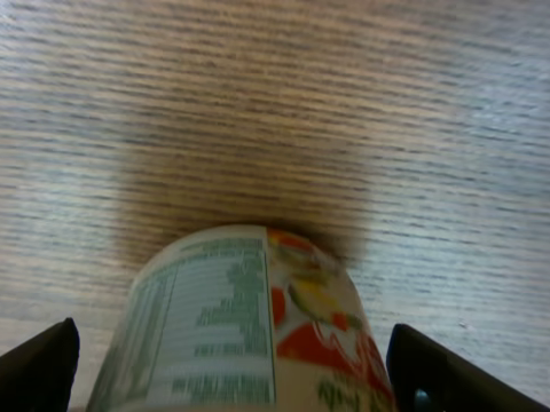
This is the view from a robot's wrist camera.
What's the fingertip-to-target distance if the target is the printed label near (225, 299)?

27 millimeters

